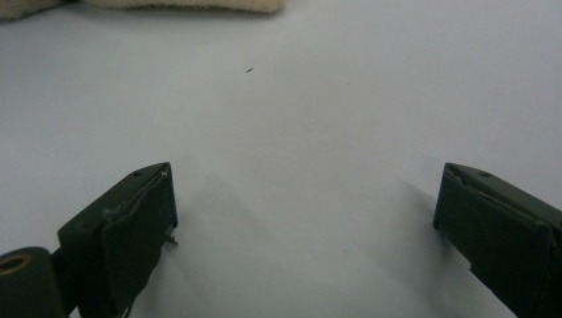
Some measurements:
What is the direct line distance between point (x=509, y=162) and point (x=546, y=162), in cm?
1.5 cm.

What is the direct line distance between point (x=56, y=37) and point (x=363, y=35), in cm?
15.4 cm.

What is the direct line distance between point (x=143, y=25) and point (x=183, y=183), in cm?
9.4 cm.

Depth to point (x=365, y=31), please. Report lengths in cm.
14.6 cm.

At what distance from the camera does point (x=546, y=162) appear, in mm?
112 mm.

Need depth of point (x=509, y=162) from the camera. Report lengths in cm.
11.2 cm.

